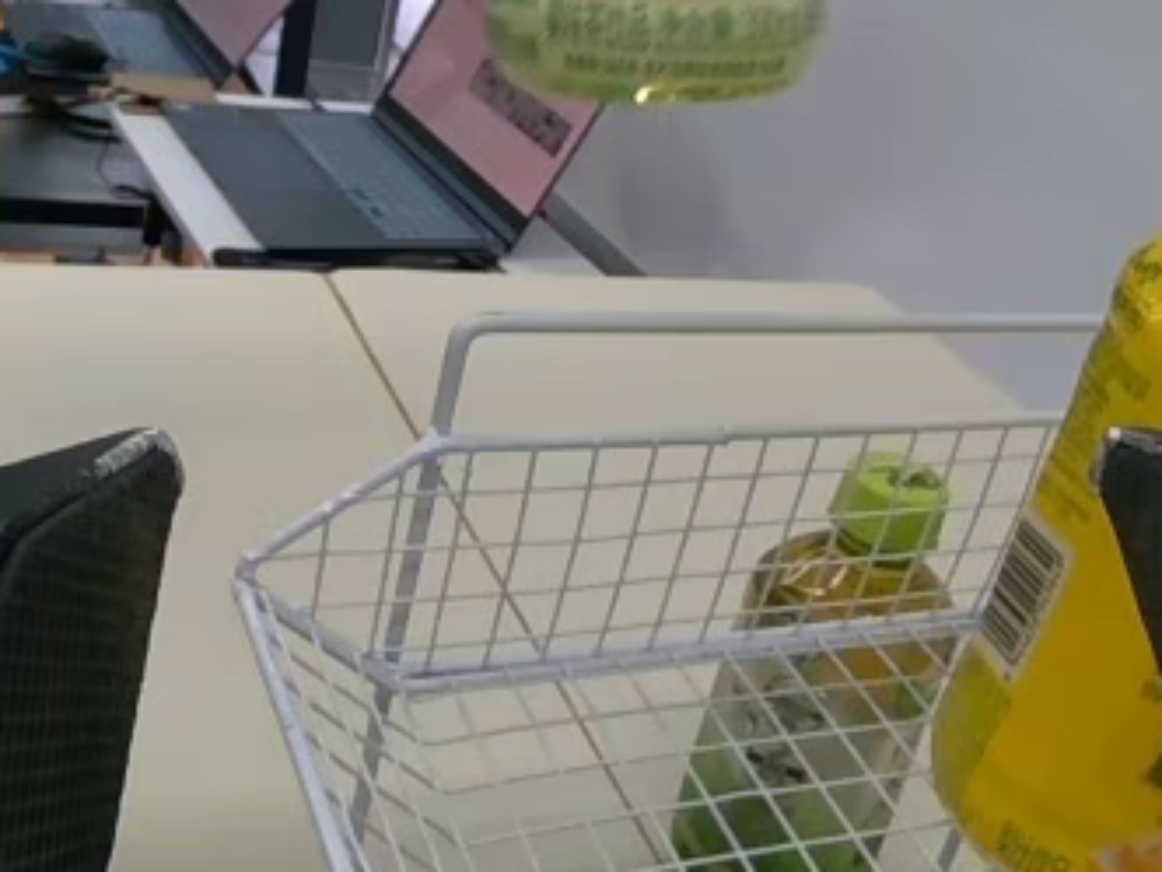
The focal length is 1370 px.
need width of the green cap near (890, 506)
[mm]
28

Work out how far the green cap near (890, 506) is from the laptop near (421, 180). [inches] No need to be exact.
34

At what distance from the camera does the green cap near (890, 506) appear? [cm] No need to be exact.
36

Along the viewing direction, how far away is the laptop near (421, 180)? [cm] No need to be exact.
119

